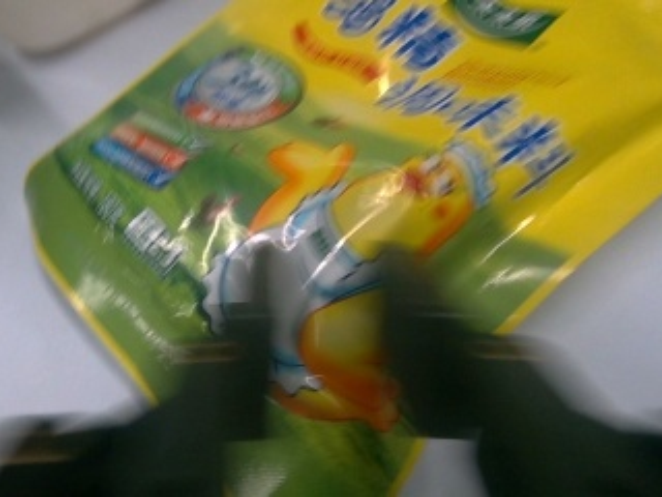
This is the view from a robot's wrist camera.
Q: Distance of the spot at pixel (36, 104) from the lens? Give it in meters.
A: 0.164 meters
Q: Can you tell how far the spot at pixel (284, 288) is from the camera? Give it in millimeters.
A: 81 millimeters
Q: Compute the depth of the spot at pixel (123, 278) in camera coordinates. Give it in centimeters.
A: 9.6 centimeters
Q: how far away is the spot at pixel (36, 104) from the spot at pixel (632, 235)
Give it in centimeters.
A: 20.6 centimeters
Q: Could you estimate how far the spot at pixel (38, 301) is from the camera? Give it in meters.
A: 0.125 meters
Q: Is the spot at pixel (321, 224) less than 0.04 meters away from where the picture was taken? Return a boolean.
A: false
